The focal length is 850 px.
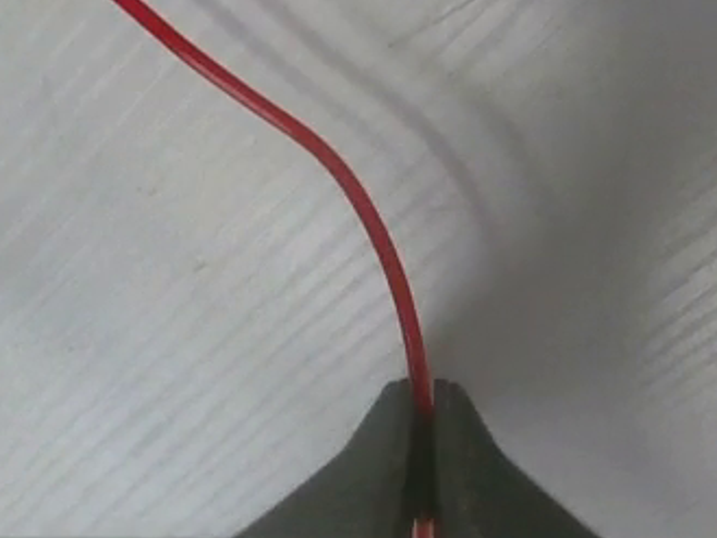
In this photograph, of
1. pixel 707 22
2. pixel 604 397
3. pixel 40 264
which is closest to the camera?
pixel 707 22

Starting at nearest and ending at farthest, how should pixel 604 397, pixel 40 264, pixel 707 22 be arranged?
pixel 707 22
pixel 604 397
pixel 40 264

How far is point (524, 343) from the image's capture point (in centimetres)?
14.5

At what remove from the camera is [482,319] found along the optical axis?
0.480 ft

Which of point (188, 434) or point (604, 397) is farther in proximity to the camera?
point (188, 434)

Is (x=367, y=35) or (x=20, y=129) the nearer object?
(x=367, y=35)

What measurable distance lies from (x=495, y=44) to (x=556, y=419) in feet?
0.213

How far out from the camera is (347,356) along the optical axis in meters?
0.155

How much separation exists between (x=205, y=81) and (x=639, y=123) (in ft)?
0.234

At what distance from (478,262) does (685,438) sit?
1.89 inches

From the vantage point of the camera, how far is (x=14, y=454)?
0.181m

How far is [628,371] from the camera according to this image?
14.2 cm

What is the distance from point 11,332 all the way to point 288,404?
57 mm

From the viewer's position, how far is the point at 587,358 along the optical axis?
0.143 metres

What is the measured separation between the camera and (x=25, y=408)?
0.177 metres

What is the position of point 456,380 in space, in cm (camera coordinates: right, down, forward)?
(1.8, 2.0, 15.1)

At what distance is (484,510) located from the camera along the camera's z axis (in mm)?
89

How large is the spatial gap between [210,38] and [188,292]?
0.045m

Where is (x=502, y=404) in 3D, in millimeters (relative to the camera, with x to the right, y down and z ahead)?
(26, 24, 150)

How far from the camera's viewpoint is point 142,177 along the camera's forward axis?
0.155 m

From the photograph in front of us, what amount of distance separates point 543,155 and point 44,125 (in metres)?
0.088

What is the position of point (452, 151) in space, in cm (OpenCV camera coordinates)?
(1.5, -1.9, 13.9)
